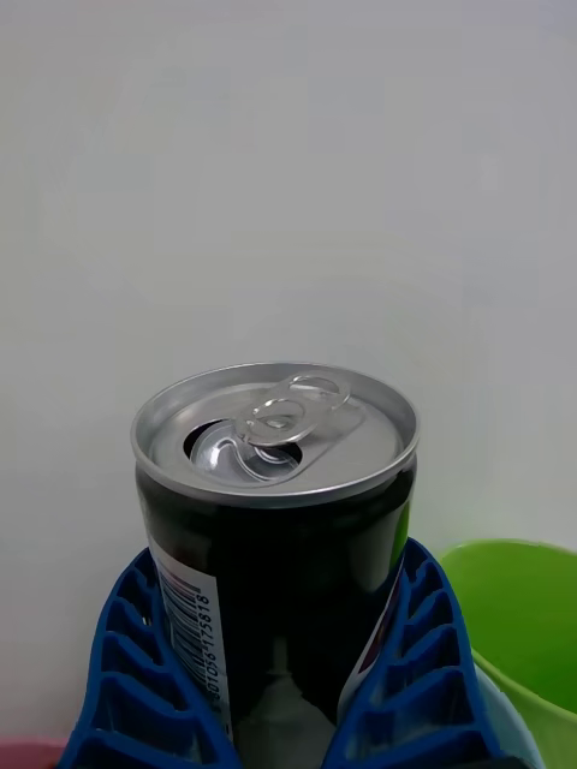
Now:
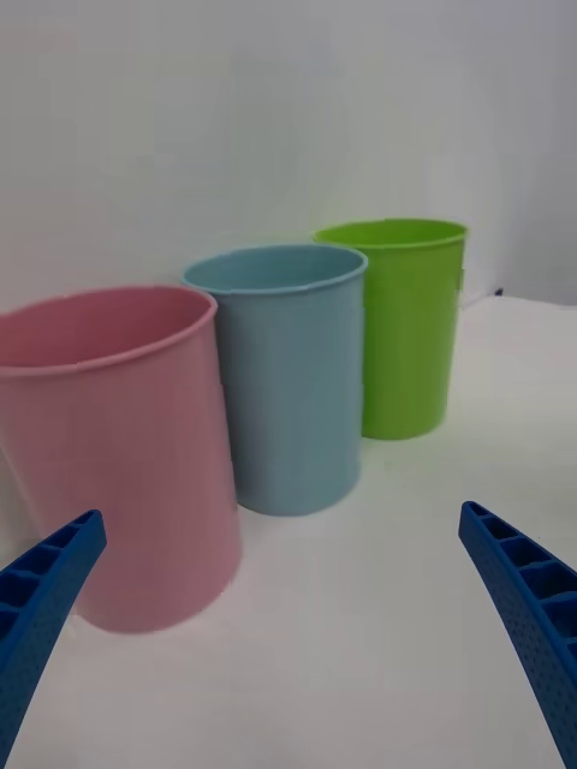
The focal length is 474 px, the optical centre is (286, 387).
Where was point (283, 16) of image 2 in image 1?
[438, 279]
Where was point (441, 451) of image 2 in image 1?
out of view
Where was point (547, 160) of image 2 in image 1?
out of view
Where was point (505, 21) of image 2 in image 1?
out of view
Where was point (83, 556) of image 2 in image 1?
on the gripper
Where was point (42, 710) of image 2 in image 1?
out of view
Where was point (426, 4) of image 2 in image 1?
out of view
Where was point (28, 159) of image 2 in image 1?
out of view
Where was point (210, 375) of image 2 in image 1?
out of view
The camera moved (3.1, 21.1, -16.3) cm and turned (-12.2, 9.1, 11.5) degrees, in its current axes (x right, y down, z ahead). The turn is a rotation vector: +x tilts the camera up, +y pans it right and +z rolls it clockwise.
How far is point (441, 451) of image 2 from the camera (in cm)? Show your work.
Same point in image 1: out of view, so can't triangulate
Estimated depth ≈ 52.2 cm
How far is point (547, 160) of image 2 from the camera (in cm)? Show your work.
Same point in image 1: out of view, so can't triangulate
Estimated depth ≈ 93.7 cm
